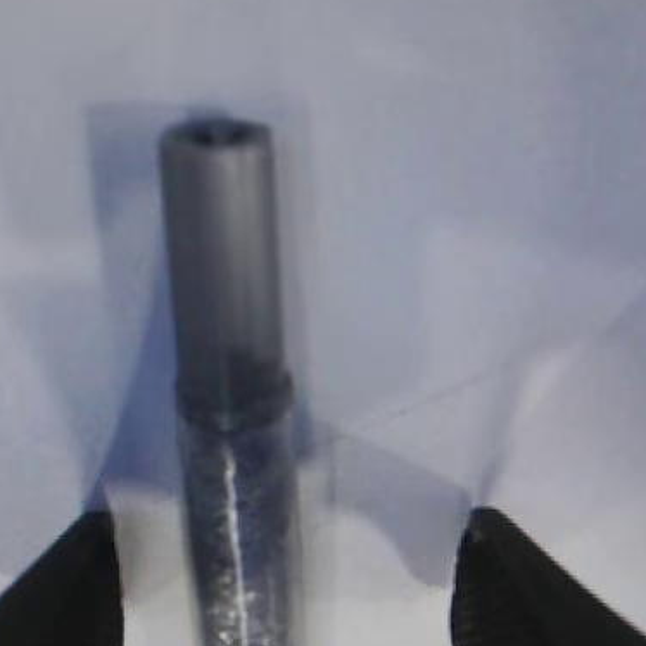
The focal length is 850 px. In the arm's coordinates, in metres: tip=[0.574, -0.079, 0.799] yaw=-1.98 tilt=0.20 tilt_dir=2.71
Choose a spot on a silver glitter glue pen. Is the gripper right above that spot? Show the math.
Silver glitter glue pen: at (216, 161)
Going straight down, the gripper lands at: (284, 535)
Offset right in the image: about -0.008 m
Offset up in the image: about 0.058 m
Image right, in the arm's axes = (cos(yaw), sin(yaw)) = (cos(-1.98), sin(-1.98)) = (-0.398, -0.917)
Image up, in the arm's axes = (-sin(yaw), cos(yaw)) = (0.917, -0.398)
Move = offset right * image right + offset up * image up = -0.008 * (-0.398, -0.917) + 0.058 * (0.917, -0.398) = (0.056, -0.016) m
New position = tip + move = (0.574, -0.079) + (0.056, -0.016) = (0.630, -0.095) m
Length of the move = sqrt(0.056^2 + (-0.016)^2) = 0.058 m
Lined up (within 0.02 m)? 0.058 >= 0.02, so no
